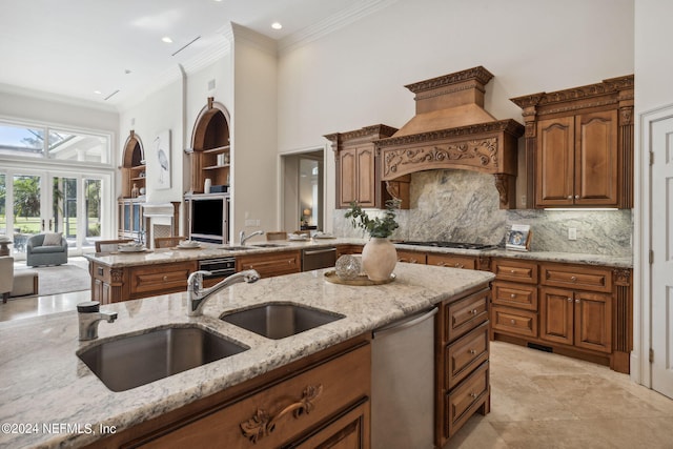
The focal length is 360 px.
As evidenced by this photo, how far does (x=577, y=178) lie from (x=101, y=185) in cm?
1187

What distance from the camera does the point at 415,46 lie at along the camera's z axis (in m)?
5.14

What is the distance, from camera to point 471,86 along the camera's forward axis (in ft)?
14.0

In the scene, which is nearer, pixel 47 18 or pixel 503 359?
pixel 503 359

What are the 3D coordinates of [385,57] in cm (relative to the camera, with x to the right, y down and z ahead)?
(75, -256, 549)

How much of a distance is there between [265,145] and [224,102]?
1055mm

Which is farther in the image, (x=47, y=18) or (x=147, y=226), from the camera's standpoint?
(x=147, y=226)

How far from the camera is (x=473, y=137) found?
4082 mm

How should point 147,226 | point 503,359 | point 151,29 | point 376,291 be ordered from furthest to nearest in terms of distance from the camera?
1. point 147,226
2. point 151,29
3. point 503,359
4. point 376,291

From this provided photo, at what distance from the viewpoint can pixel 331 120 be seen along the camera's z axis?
6.19 metres

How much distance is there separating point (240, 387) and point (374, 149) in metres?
4.51

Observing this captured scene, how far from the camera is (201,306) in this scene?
144 centimetres

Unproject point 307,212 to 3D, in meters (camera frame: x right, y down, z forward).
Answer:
(-0.78, -0.31, 9.70)

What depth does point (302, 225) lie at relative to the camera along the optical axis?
869cm

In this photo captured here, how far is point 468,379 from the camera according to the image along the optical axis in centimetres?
214

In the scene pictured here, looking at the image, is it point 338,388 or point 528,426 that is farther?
point 528,426

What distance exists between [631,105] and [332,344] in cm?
358

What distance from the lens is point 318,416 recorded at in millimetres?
1180

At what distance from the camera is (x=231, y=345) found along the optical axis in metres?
1.21

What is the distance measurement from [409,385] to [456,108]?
360cm

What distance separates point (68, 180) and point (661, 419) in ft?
41.6

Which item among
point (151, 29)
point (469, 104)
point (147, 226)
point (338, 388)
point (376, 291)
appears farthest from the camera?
point (147, 226)

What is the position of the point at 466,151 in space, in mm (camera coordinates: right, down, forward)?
(1501, -838, 4145)
